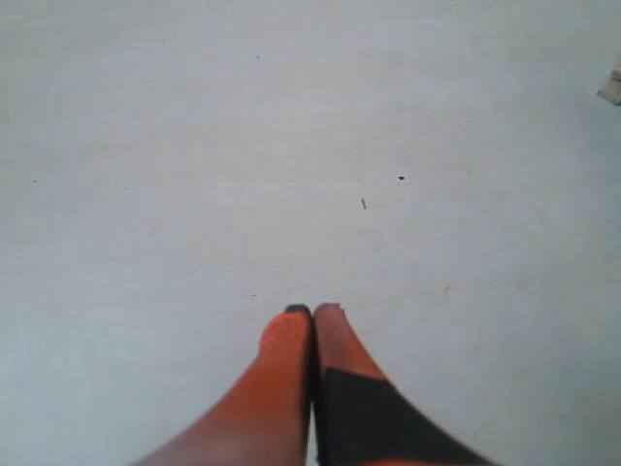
estimated depth of pixel (x=234, y=279):
12.8 inches.
depth order pixel (x=184, y=130) vs pixel (x=150, y=429) - farther:
Pixel (x=184, y=130).
measured depth of pixel (x=186, y=275):
12.9 inches.
pixel (x=184, y=130)–pixel (x=234, y=279) distance:
5.0 inches.
pixel (x=398, y=190) camera depth:
14.0 inches.
pixel (x=319, y=49) depth from viewpoint:
16.0 inches.
lens-to-pixel (x=363, y=122) distance:
14.9 inches.
